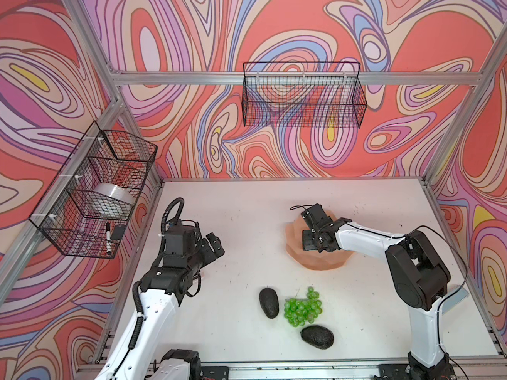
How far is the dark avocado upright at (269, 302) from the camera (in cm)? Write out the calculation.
Edge pixels: (265, 286), (273, 319)
Actual size: about 9.8 cm
Size in the image = sqrt((273 - 265)^2 + (319 - 286)^2) = 34 px
Focal length: about 280 px
Depth = focal length * actual size / size in the image = 280 * 9.8 / 34 = 80.7 cm
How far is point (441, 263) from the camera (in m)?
0.560
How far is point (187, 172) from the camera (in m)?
1.242
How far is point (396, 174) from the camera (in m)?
1.290
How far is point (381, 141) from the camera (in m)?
1.146
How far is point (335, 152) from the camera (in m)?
1.188
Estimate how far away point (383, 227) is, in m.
1.084
